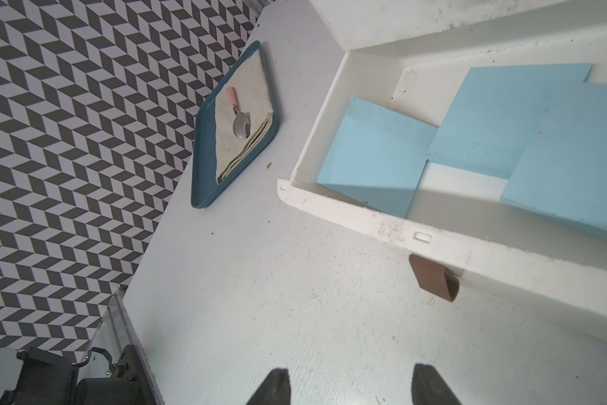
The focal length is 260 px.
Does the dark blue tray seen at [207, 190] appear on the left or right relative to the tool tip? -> left
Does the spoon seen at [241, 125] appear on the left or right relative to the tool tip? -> left
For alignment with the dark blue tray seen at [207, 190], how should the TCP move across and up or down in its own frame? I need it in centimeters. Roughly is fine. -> left: 22 centimeters, down: 7 centimeters
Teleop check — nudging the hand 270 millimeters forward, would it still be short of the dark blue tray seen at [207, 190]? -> yes
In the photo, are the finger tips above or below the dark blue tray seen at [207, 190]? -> below
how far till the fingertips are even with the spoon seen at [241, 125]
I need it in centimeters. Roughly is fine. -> 39 centimeters
